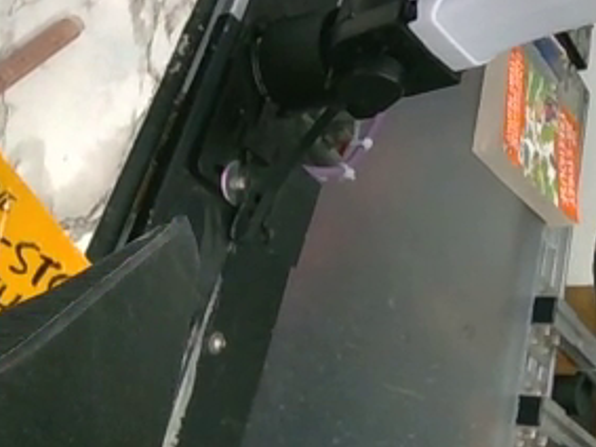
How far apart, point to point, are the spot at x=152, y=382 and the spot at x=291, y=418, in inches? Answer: ~17.7 inches
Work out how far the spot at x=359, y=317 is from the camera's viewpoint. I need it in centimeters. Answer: ~63.3 centimeters
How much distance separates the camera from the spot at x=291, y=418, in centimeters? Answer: ~57.0 centimeters
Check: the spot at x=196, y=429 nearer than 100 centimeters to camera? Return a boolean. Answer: true
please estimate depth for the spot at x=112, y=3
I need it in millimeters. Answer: ~465 millimeters
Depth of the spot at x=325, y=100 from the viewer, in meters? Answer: ~0.517 meters
